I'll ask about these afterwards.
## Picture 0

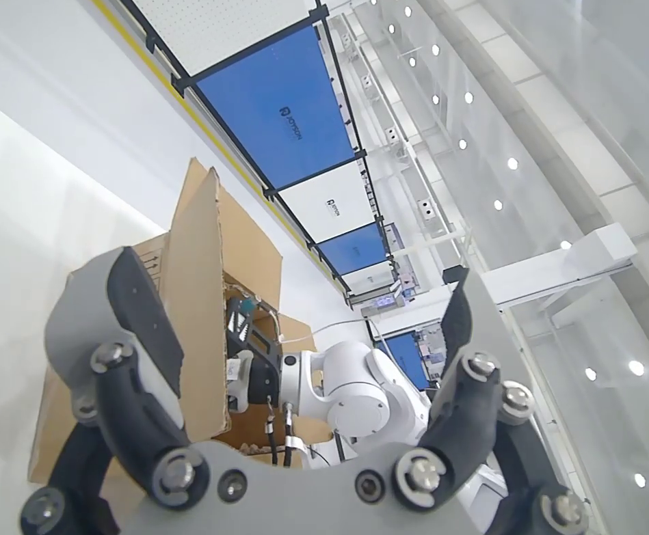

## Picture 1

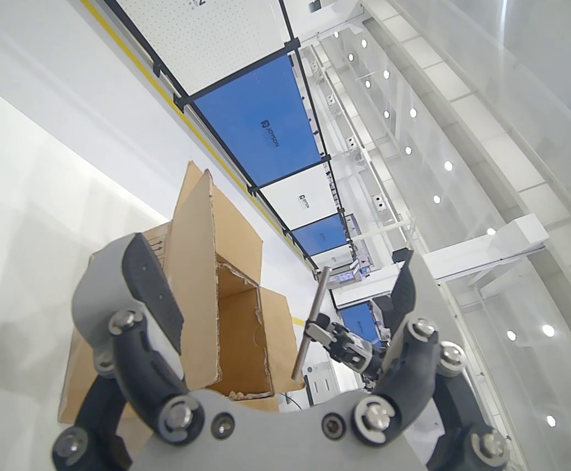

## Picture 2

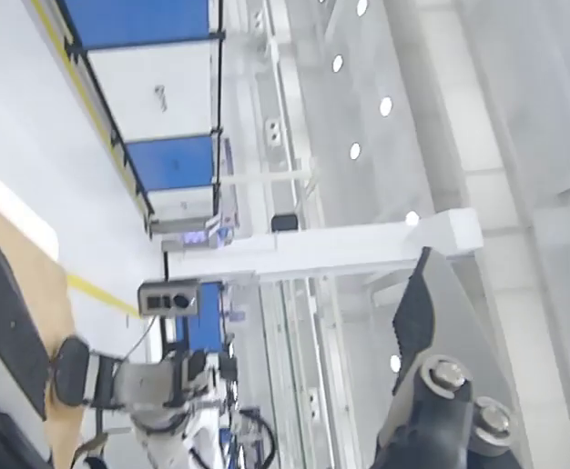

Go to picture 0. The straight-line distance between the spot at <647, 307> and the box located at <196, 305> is 6.77 meters.
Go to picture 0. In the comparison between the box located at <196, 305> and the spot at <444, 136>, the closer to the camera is the box located at <196, 305>.
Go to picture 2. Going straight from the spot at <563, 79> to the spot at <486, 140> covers 1.01 meters.
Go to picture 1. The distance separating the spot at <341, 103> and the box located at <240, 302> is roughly 8.39 meters.
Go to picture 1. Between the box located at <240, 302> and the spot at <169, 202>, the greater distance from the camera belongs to the spot at <169, 202>.
